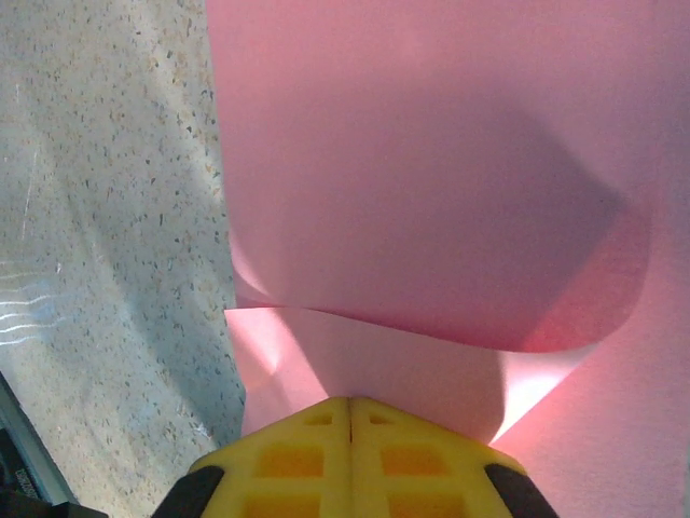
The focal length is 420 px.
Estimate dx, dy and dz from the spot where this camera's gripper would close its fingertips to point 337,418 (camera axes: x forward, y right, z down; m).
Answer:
(-0.013, -0.003, -0.005)

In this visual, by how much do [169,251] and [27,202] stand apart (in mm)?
189

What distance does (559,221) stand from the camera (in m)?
0.064

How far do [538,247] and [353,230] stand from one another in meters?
0.038

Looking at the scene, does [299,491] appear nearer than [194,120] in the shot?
Yes

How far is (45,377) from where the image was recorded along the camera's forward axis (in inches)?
10.88

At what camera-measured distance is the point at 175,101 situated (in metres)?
0.135

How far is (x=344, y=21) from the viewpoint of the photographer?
0.086 m

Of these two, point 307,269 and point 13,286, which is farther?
point 13,286

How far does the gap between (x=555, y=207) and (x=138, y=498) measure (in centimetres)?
21.0

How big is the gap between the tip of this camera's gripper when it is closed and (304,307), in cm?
2.8

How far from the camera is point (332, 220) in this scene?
9.4 cm

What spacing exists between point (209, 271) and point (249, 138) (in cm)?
4.4

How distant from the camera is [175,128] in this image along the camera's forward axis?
0.445 feet

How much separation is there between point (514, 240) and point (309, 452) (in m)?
0.049

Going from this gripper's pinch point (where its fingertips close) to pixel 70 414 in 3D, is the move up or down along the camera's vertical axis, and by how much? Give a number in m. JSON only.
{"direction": "down", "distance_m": 0.055}

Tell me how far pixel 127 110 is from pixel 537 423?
0.548ft

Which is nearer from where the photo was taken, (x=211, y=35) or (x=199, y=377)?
(x=211, y=35)

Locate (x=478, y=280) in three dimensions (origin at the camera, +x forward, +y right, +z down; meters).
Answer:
(0.074, 0.023, 0.003)

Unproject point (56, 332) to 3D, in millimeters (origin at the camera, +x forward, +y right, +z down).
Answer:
(249, -173, 41)

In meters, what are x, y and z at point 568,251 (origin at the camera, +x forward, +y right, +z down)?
(0.064, 0.034, -0.002)

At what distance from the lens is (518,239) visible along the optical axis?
0.225ft

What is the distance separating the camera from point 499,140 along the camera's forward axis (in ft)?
0.226

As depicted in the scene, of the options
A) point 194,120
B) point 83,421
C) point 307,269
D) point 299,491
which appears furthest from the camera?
point 83,421

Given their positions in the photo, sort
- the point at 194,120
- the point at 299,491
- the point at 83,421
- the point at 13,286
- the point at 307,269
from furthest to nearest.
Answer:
1. the point at 13,286
2. the point at 83,421
3. the point at 194,120
4. the point at 307,269
5. the point at 299,491

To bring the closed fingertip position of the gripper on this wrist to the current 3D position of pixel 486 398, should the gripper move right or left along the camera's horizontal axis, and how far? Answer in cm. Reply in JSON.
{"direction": "right", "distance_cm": 2.3}

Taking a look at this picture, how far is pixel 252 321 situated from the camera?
0.378 feet
